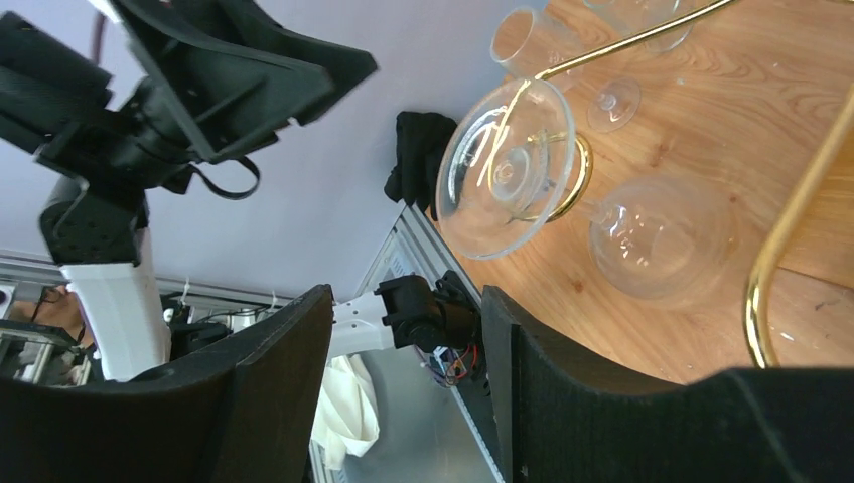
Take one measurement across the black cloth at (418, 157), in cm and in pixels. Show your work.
Physical size ≈ 15.8 cm
Opposite edges: (408, 205), (428, 113)
Size in the image = √((428 - 408)² + (205 - 113)²) = 94 px
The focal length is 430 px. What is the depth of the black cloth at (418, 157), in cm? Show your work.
Distance from the camera = focal length × physical size / size in the image = 430 × 15.8 / 94 = 72.3 cm
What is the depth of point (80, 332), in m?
0.65
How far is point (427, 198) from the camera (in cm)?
77.1
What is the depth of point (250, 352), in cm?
8.7
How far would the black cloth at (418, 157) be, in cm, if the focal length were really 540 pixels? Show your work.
Distance from the camera = focal length × physical size / size in the image = 540 × 15.8 / 94 = 90.8 cm
